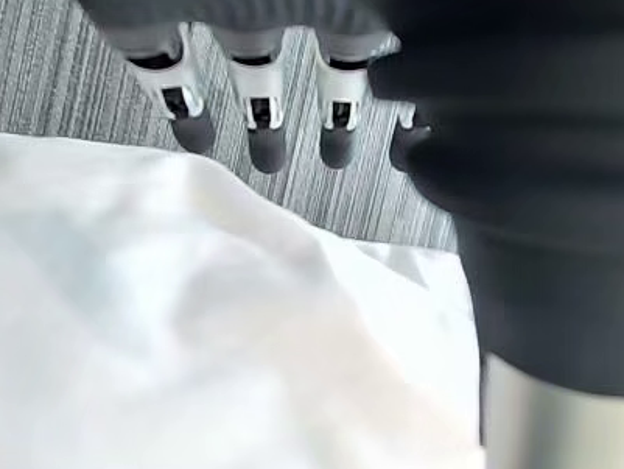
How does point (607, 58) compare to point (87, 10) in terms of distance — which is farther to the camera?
point (87, 10)

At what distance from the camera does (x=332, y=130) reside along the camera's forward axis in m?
0.171

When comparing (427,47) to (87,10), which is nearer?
(427,47)

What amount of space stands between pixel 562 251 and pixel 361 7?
49 mm

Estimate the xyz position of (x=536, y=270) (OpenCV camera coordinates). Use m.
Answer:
(0.027, 0.004, 0.056)

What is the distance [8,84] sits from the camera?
1.811 ft

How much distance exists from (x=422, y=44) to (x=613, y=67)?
0.80 inches

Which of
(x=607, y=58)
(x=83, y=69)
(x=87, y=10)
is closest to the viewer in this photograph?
(x=607, y=58)

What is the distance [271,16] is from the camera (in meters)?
0.094

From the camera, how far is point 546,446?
0.205ft

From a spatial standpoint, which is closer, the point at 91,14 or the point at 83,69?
the point at 91,14

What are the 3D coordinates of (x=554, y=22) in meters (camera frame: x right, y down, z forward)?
(0.024, -0.021, 0.046)

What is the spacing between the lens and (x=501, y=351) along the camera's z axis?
64mm

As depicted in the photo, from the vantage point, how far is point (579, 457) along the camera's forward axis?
0.061m

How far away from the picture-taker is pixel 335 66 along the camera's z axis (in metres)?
0.133

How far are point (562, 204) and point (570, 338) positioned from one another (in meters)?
0.018

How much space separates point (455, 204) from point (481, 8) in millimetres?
22

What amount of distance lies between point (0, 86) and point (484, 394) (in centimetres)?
64.5

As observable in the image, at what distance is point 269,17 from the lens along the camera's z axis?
0.311 ft

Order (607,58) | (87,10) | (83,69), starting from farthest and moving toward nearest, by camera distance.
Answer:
1. (83,69)
2. (87,10)
3. (607,58)

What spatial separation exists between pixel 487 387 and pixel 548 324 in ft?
0.053

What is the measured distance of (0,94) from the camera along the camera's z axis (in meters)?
0.549

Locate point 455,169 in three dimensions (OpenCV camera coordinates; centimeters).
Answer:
(1.7, -0.8, 5.6)
